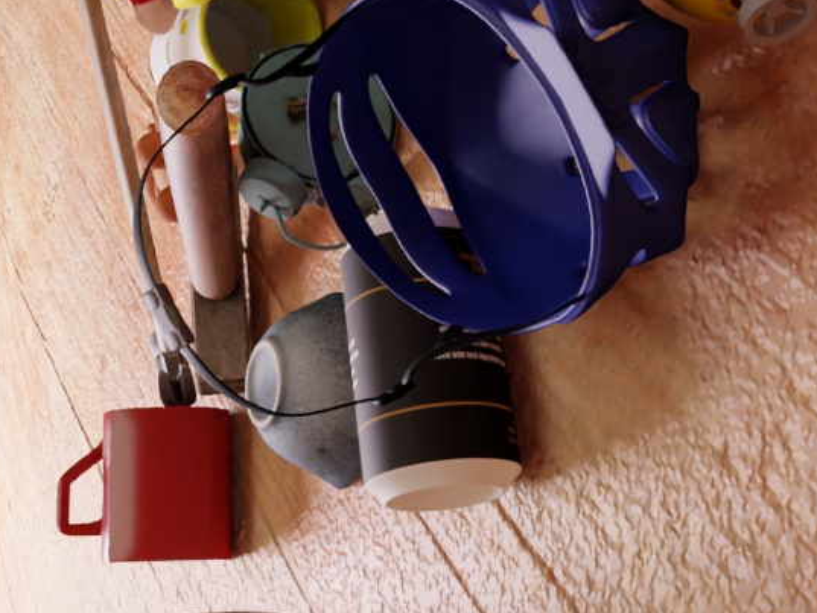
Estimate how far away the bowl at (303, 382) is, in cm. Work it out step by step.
Endpoints: (321, 297), (341, 489)
True size ≈ 10.8 cm
Apparent size = √((341 - 321)² + (489 - 297)²) = 193 px
Focal length ≈ 1400 px
Distance from the camera = focal length · true size / apparent size = 1400 · 10.8 / 193 = 78.3 cm
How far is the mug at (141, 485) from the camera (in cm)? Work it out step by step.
Endpoints: (57, 483), (233, 483)
True size ≈ 11.6 cm
Apparent size = 233 - 57 = 176 px
Distance from the camera = focal length · true size / apparent size = 1400 · 11.6 / 176 = 92.3 cm
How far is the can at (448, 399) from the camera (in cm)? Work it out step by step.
Endpoints: (356, 255), (383, 505)
True size ≈ 11.7 cm
Apparent size = √((383 - 356)² + (505 - 255)²) = 251 px
Distance from the camera = focal length · true size / apparent size = 1400 · 11.7 / 251 = 65.3 cm
